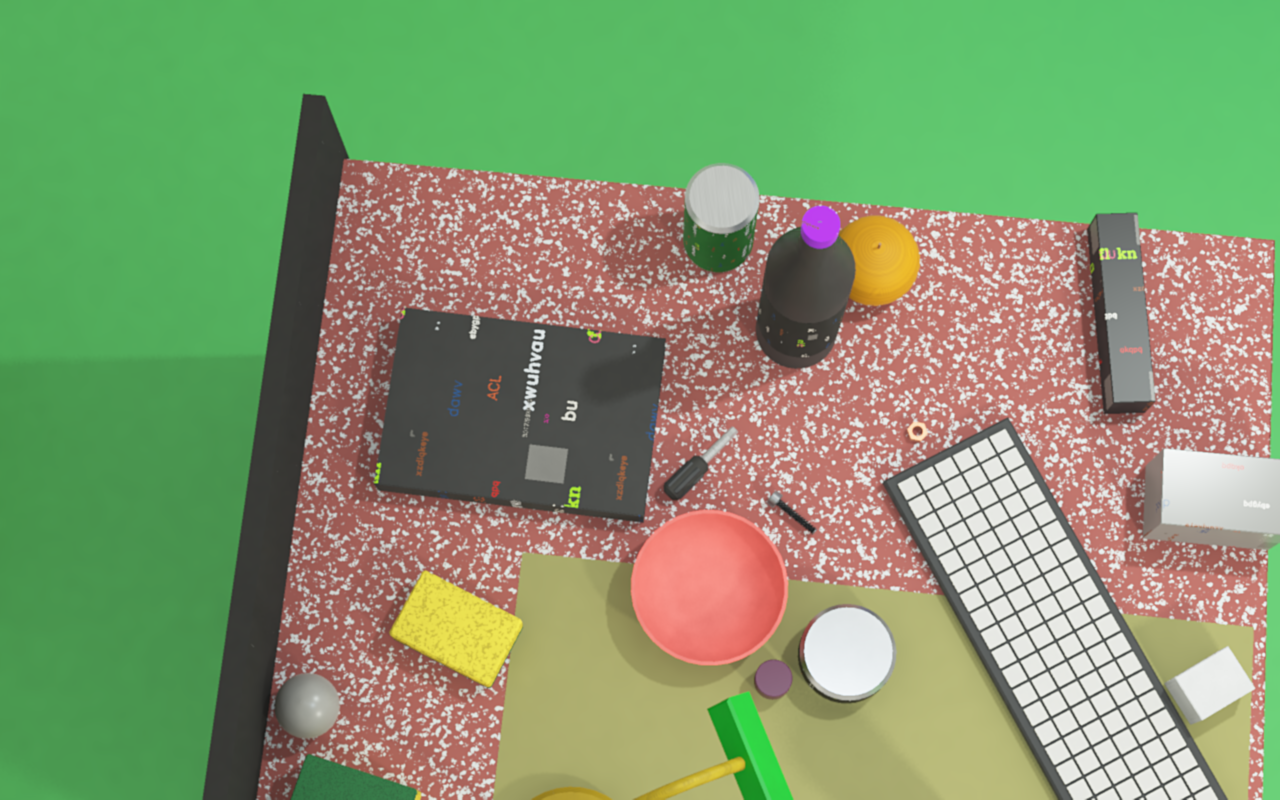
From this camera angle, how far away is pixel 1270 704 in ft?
8.598

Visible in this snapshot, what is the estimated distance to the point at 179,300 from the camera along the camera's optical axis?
275.6 centimetres

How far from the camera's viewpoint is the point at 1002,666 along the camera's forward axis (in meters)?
1.888

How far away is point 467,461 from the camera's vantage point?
6.312ft

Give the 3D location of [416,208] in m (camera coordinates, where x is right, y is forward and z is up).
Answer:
(-0.211, 2.015, 0.181)

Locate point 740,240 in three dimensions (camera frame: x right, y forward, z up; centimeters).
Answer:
(9.0, 191.7, 14.3)

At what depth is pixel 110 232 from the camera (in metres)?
2.779

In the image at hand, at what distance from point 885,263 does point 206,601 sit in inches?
44.27

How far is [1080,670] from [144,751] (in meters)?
1.248

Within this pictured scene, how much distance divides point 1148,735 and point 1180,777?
4.5 centimetres

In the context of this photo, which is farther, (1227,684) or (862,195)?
(862,195)

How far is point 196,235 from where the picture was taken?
2778 millimetres

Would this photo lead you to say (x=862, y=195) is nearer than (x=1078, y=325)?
No

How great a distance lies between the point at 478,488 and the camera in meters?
1.918

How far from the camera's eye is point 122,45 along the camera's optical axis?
2.844 meters

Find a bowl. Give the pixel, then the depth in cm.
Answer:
(709, 587), 192.0 cm

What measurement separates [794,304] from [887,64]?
3.673ft

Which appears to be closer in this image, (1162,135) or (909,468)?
(909,468)

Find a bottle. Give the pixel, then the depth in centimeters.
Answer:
(805, 291), 177.5 centimeters
